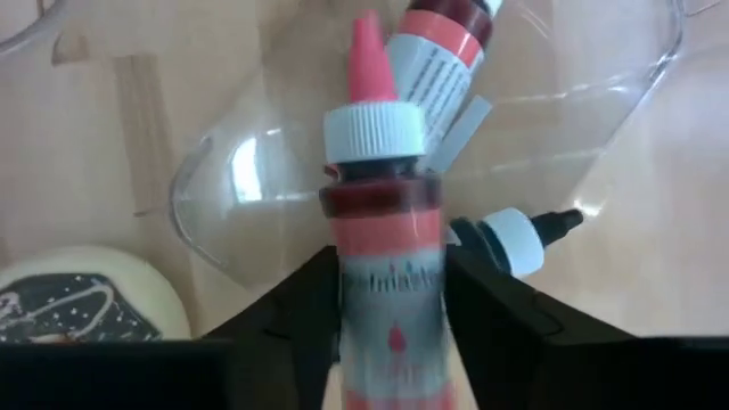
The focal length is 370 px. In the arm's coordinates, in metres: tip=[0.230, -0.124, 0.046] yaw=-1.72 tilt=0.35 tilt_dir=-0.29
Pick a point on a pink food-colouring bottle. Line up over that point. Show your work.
Pink food-colouring bottle: at (381, 203)
Where the gripper would land: (399, 265)
Gap right in the picture ≈ -0.008 m
Gap up in the picture ≈ 0.018 m
Picture right, in the arm's axes = (cos(yaw), sin(yaw)) = (cos(-1.72), sin(-1.72)) = (-0.149, -0.989)
Picture up, in the arm's axes = (-sin(yaw), cos(yaw)) = (0.989, -0.149)
Move = gap right * picture right + gap up * picture up = -0.008 * (-0.149, -0.989) + 0.018 * (0.989, -0.149) = (0.019, 0.005) m
New position = tip + move = (0.230, -0.124) + (0.019, 0.005) = (0.249, -0.119) m
Length of the move = sqrt(0.019^2 + 0.005^2) = 0.01965 m
Lined up before moving (within 0.02 m)? 0.01965 < 0.02, so yes
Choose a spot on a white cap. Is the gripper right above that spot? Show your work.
White cap: at (509, 223)
Where the gripper would land: (399, 265)
Gap right in the picture ≈ 0.045 m
Gap up in the picture ≈ 0.010 m
Picture right, in the arm's axes = (cos(yaw), sin(yaw)) = (cos(-1.72), sin(-1.72)) = (-0.149, -0.989)
Picture up, in the arm's axes = (-sin(yaw), cos(yaw)) = (0.989, -0.149)
Move = gap right * picture right + gap up * picture up = 0.045 * (-0.149, -0.989) + 0.010 * (0.989, -0.149) = (0.003, -0.046) m
New position = tip + move = (0.230, -0.124) + (0.003, -0.046) = (0.233, -0.170) m
Length of the move = sqrt(0.003^2 + (-0.046)^2) = 0.046 m
Lined up (within 0.02 m)? 0.046 >= 0.02, so no
